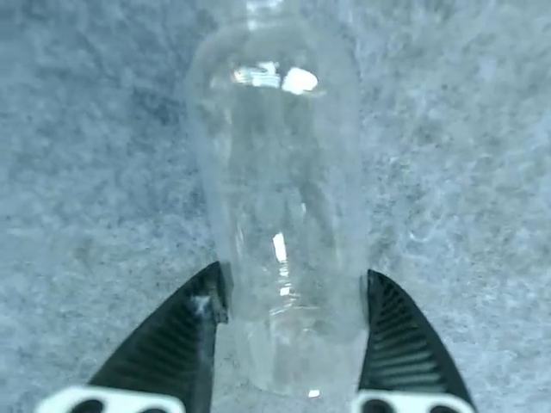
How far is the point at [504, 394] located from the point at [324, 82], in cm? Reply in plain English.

Straight-line distance, the point at [504, 394] to the point at [324, 82]: 14.2 centimeters.

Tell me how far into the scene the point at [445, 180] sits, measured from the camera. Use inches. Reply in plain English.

The z-distance from the camera to the point at [445, 180] is 4.8 inches.

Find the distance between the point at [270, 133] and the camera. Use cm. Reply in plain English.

Relative to the camera, the point at [270, 133] sits at a depth of 11.1 centimeters.

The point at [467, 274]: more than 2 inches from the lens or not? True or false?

True

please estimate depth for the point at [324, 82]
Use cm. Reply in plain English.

From the viewpoint of this photo, the point at [324, 82] is 11.1 centimeters away.

